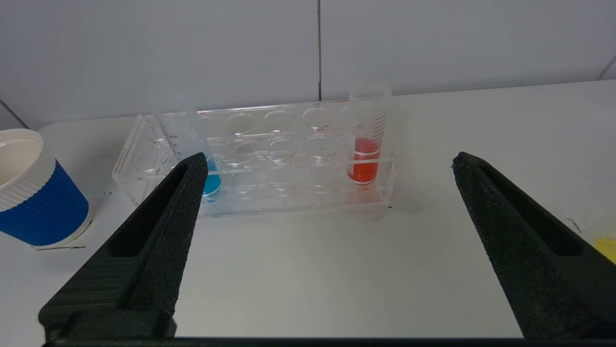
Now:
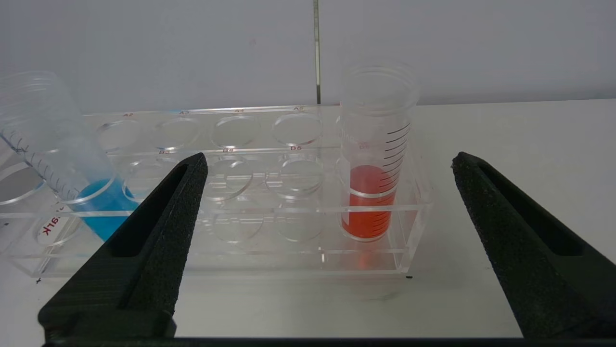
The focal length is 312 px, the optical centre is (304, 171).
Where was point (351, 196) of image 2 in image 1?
[355, 155]
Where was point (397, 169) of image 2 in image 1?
[380, 139]
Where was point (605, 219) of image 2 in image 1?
[511, 165]
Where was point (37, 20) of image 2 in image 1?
[116, 43]
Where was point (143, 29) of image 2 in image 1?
[194, 46]
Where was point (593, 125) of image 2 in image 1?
[513, 103]
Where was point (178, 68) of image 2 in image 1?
[217, 72]
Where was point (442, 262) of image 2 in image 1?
[410, 197]
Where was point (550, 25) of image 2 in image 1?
[482, 34]
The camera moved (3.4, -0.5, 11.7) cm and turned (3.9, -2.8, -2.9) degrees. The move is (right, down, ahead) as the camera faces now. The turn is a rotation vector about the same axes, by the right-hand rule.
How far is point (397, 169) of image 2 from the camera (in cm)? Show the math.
Match in image 1: (380, 139)
Lens distortion: small
Corrected for the turn = (380, 139) rotated by (-3.9, 2.8, 2.9) degrees = (397, 164)
Parallax in y = 164 − 169 = -5 px, too small to triangulate
Depth ≈ 14.2 cm
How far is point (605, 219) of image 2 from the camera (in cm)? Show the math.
Match in image 1: (511, 165)
Lens distortion: small
Corrected for the turn = (511, 165) rotated by (-3.9, 2.8, 2.9) degrees = (534, 198)
Parallax in x = 534 − 605 = -71 px
Pixels from centre = 534 − 304 = 230 px
Depth = (focal length × move right − pixels from centre × move ahead) ÷ parallax = (312 × 3.4 − 230 × 11.7) ÷ (-71) = (1060.8 − 2691) ÷ (-71) = -1630.2 ÷ (-71) = 23.0 cm
